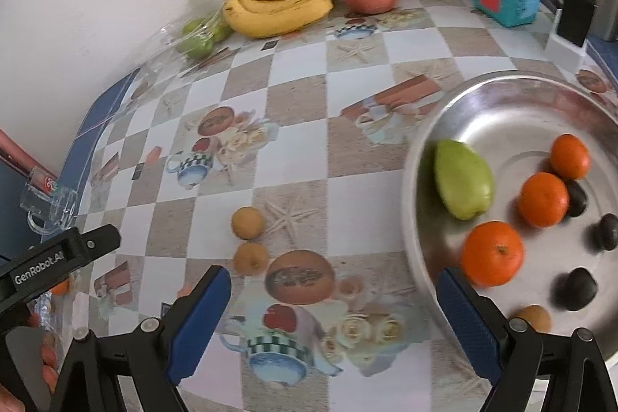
Looking at this photo, is the green mango located at (464, 176) or the small tan round fruit located at (248, 224) farther from where the picture was taken? the small tan round fruit
Tell me if the small tan round fruit located at (248, 224) is wider than 4.8 cm. (Y/N) N
How far into the scene is the steel bowl, counting from the camera (centimetres)? 18.3 cm
Estimate the real-world distance between the small tan round fruit located at (248, 224) and the green mango located at (464, 176). Answer in centimetres. 14.9 cm
